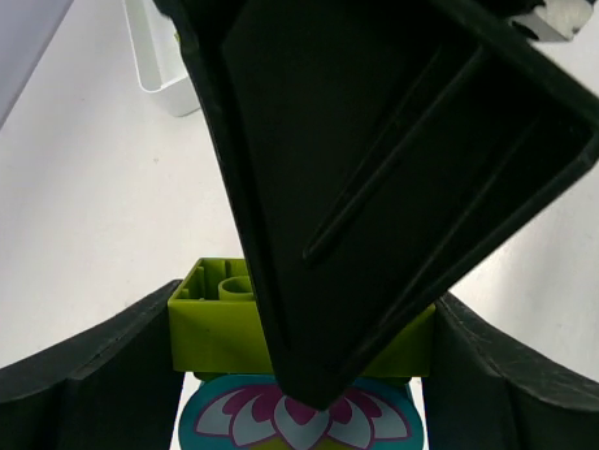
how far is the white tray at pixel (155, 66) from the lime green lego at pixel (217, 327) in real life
439 mm
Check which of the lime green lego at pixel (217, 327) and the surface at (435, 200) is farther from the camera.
the lime green lego at pixel (217, 327)
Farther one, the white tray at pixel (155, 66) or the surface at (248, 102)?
the white tray at pixel (155, 66)
